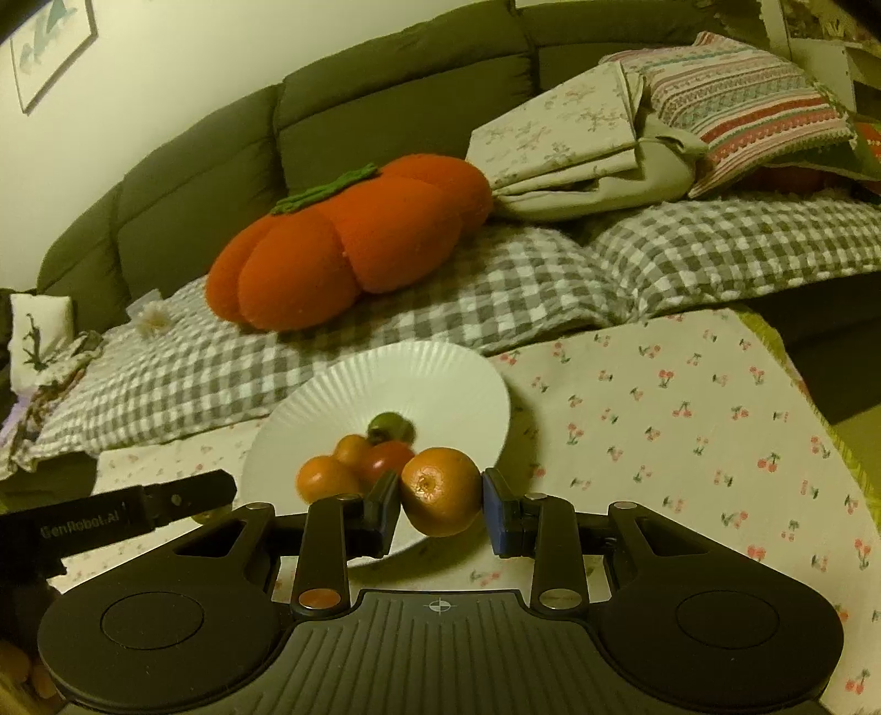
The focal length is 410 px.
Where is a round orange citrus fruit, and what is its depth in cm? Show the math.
Pixel: (441, 487)
Opposite edges: (441, 447), (441, 536)
Apparent size = 536 - 447 = 89 px
Actual size: about 3.0 cm
Distance from the camera = focal length * actual size / apparent size = 410 * 3.0 / 89 = 13.8 cm
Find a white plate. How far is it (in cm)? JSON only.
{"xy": [445, 388], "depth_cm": 32.4}
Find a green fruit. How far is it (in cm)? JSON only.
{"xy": [386, 428], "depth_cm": 30.4}
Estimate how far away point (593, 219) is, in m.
0.51
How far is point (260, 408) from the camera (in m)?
0.40
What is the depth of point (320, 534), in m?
0.08
